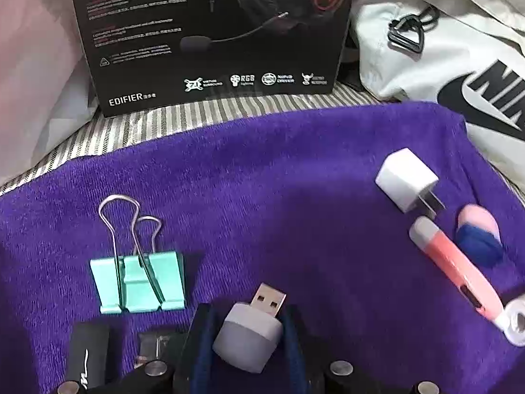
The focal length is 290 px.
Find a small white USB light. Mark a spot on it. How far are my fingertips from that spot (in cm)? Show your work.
Where the fingertips would meet: at (247, 315), depth ≈ 13.1 cm
Small white USB light: at (250, 332), depth ≈ 10.7 cm
Ahead = object depth - fingertip depth = 10.7 - 13.1 = -2.4 cm
Right of the fingertips ≈ 0.1 cm
Down from the fingertips ≈ 0.1 cm
Total distance = √(ahead² + right² + down²) = √((-2.4)² + 0.1² + 0.1²) = 2.4 cm
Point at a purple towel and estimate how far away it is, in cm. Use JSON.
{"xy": [276, 194], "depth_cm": 16.3}
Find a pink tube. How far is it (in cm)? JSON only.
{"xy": [457, 266], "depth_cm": 13.1}
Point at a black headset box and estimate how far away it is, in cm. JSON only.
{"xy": [214, 4], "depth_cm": 15.3}
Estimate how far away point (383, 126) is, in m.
0.171
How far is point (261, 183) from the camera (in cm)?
16.5
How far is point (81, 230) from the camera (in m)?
0.137
